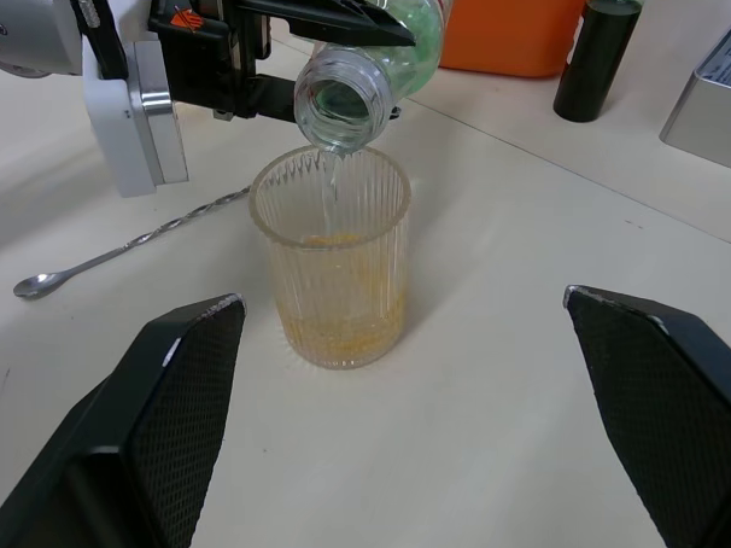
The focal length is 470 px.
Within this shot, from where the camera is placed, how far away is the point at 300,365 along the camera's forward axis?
0.818ft

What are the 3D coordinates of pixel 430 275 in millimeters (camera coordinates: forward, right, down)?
(285, 38, 1)

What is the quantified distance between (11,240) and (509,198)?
337mm

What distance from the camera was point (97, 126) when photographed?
15.6 cm

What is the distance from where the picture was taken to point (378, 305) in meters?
0.22

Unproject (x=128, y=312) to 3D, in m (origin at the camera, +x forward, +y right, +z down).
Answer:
(0.270, -0.137, 0.022)

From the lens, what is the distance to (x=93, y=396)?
64mm

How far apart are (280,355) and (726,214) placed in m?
0.30

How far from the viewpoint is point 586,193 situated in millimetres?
329

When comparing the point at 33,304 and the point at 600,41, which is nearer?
the point at 33,304

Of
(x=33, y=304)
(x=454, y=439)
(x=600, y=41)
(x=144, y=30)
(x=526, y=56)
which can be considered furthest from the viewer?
(x=526, y=56)

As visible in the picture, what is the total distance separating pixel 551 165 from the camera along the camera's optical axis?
0.35 meters

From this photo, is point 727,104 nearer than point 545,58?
Yes

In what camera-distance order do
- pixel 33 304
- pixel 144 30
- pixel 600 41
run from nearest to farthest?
pixel 144 30, pixel 33 304, pixel 600 41

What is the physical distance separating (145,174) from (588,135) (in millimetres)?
332

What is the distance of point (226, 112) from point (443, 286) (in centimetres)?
15.2

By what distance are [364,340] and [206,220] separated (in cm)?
15.2

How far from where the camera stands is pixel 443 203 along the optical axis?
1.068 ft

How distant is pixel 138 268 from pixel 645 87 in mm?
435

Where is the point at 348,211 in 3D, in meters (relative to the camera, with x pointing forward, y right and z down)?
(0.237, -0.009, -0.031)

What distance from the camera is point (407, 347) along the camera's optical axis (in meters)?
0.26

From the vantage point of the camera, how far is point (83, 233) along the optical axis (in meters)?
0.31

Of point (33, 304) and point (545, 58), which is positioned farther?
point (545, 58)
